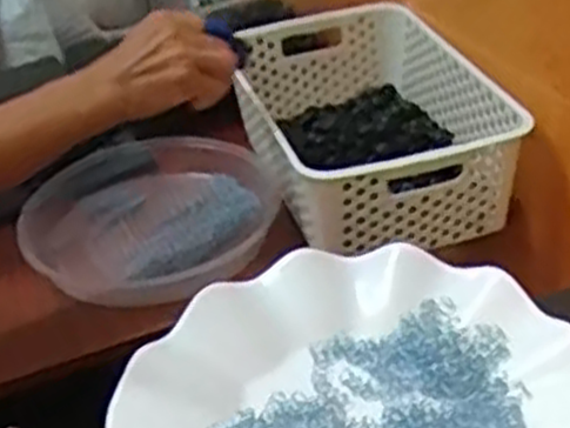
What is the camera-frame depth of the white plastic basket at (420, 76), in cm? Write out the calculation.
Opposite edges: (244, 127), (534, 127)
Physical size across the line of sight ≈ 27.7 cm
Apparent size = 534 - 244 = 290 px
Focal length ≈ 930 px
Depth = focal length · physical size / apparent size = 930 · 27.7 / 290 = 88.8 cm
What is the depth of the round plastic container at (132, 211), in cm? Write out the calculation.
Opposite edges: (17, 245), (281, 200)
Physical size across the line of sight ≈ 24.9 cm
Apparent size = √((281 - 17)² + (245 - 200)²) = 268 px
Depth = focal length · physical size / apparent size = 930 · 24.9 / 268 = 86.4 cm
